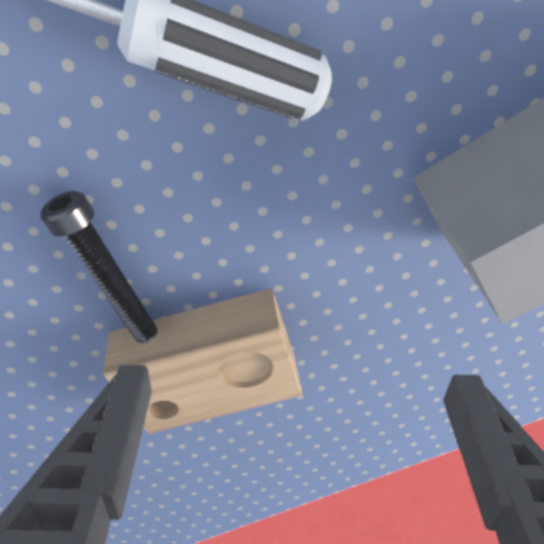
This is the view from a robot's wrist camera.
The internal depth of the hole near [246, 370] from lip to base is 3 mm.
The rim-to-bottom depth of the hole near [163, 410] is 7 mm.
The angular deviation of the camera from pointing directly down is 40°.
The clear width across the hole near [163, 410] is 13 mm.
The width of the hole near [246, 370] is 22 mm.
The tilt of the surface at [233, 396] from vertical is 90°.
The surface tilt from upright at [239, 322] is 0°.
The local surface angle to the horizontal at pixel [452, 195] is 90°.
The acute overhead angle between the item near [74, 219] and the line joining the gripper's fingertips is 73°.
